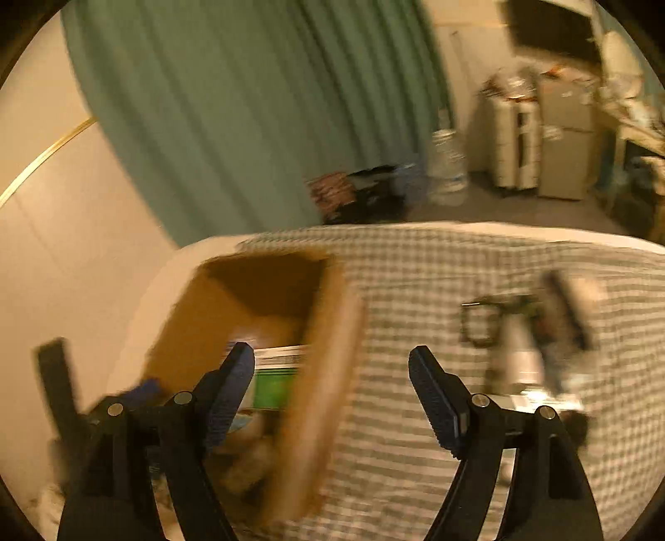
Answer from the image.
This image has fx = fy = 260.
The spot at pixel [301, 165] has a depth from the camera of 148.5cm.
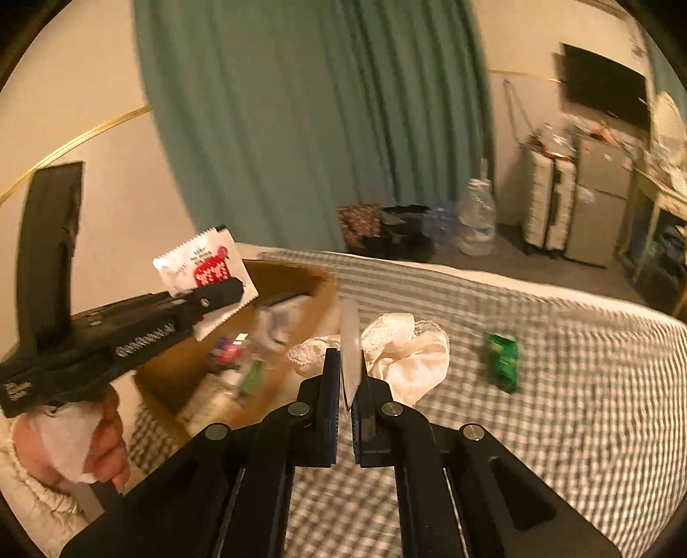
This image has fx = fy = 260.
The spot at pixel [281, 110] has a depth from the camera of 101.6cm.
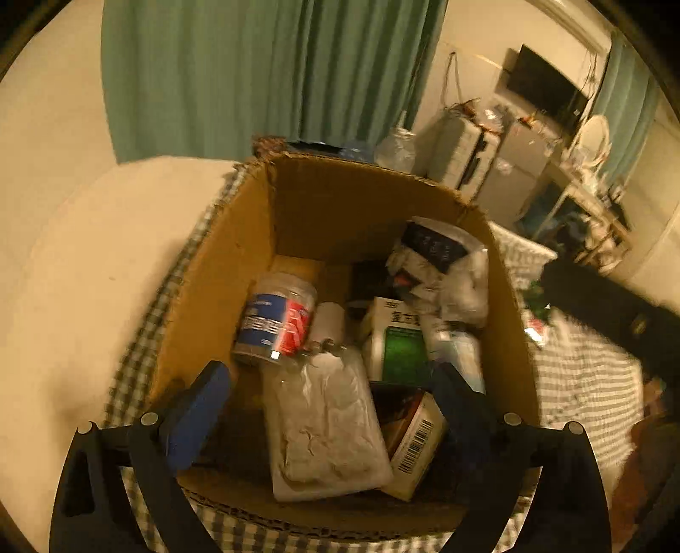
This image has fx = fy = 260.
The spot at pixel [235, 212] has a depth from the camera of 17.5cm.
